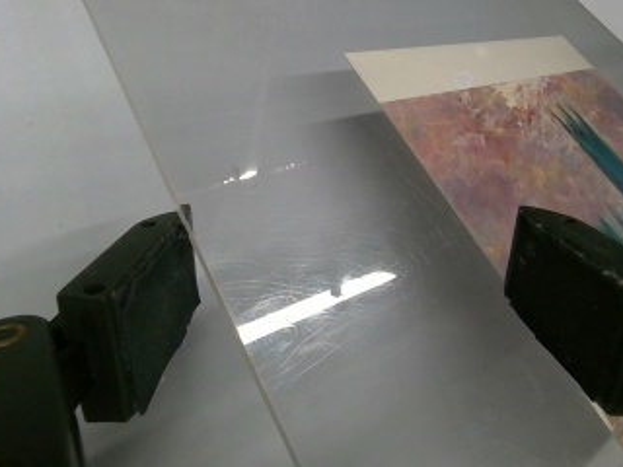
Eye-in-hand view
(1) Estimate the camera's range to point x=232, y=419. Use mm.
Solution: 108 mm.
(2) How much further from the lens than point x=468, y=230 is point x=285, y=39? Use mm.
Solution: 52 mm.
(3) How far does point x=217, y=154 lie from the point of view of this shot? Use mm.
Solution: 132 mm.
